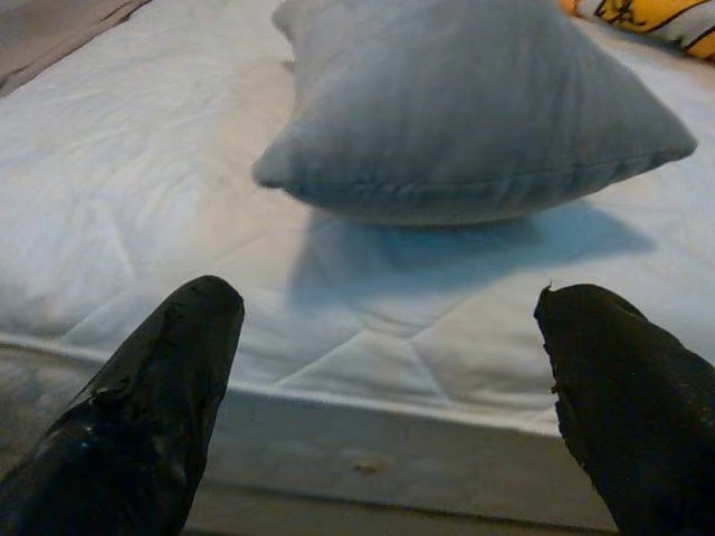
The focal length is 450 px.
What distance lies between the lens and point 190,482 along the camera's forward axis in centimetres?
7.0

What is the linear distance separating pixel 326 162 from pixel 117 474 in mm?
205

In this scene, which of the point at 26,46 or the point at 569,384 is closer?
the point at 569,384

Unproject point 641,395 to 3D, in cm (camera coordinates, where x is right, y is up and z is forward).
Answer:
(4.2, -2.0, 6.8)

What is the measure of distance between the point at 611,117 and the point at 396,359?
203 mm

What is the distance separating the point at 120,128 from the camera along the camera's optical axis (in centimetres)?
50.9

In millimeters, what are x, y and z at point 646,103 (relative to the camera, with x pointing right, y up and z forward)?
(173, 95, 272)

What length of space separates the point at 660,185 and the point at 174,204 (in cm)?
42.7

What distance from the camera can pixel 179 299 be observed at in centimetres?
8.3

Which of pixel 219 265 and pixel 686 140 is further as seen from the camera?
pixel 219 265

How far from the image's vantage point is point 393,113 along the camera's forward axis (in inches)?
9.53

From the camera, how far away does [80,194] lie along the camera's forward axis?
423mm

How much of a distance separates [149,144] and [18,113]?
218 millimetres

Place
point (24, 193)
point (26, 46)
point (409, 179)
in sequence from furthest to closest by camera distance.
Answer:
point (26, 46) → point (24, 193) → point (409, 179)

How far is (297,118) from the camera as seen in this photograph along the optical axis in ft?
0.853

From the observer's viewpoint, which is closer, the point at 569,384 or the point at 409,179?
the point at 569,384

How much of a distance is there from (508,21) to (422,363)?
0.726 feet

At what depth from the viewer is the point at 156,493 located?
0.063 meters

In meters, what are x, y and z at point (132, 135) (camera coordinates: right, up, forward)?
(-0.247, 0.139, 0.496)

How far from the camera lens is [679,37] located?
0.569 meters

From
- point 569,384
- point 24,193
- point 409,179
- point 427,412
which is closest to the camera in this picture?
point 569,384

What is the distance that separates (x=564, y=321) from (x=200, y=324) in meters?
0.072

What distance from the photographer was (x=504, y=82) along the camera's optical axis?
0.249 metres
